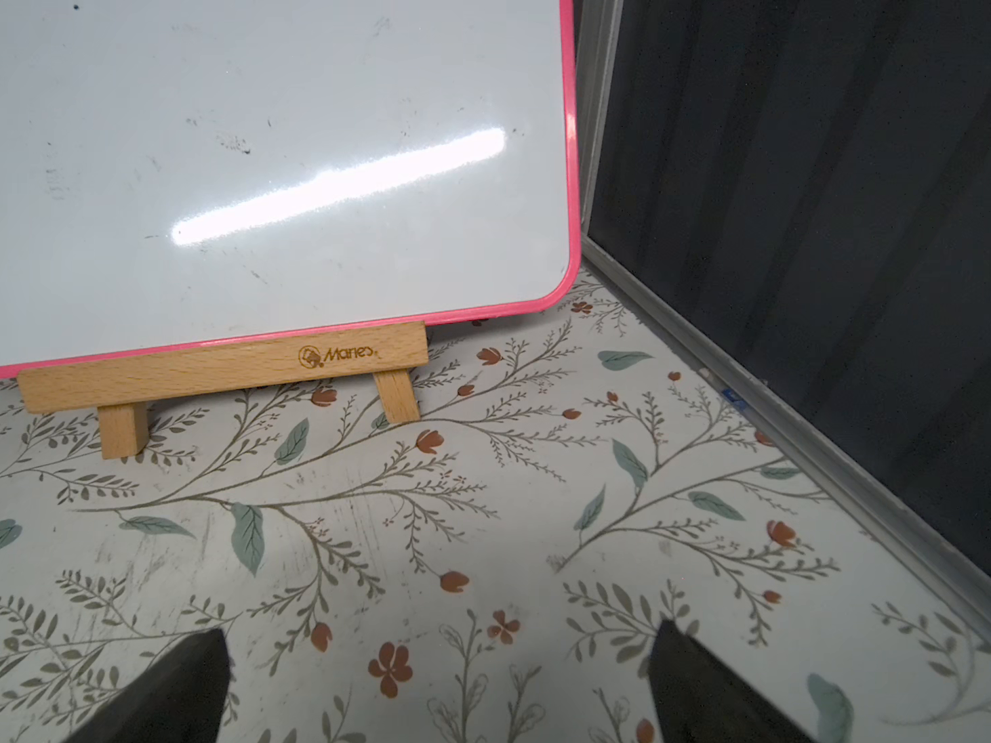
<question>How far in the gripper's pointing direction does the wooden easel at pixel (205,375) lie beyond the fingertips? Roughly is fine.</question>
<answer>Approx. 14 centimeters</answer>
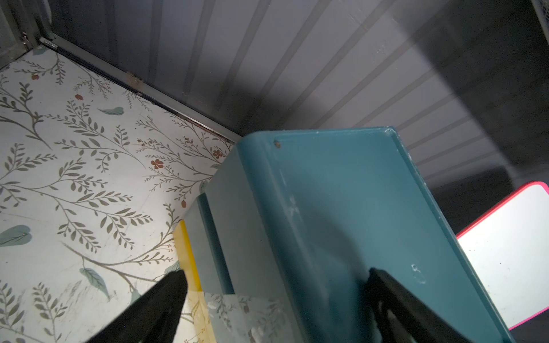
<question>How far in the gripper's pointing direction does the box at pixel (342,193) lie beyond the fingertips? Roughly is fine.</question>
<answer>Approx. 3 centimeters</answer>
